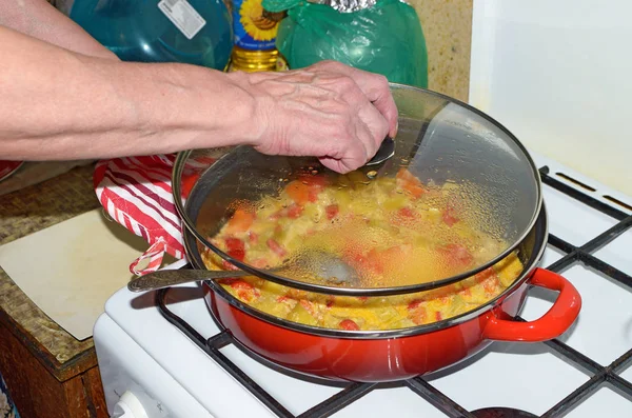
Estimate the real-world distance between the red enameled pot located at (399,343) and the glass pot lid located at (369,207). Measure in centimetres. 13.7 centimetres.
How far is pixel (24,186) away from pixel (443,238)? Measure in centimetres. 59.5 centimetres.
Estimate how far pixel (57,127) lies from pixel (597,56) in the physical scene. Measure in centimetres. 53.7 centimetres.
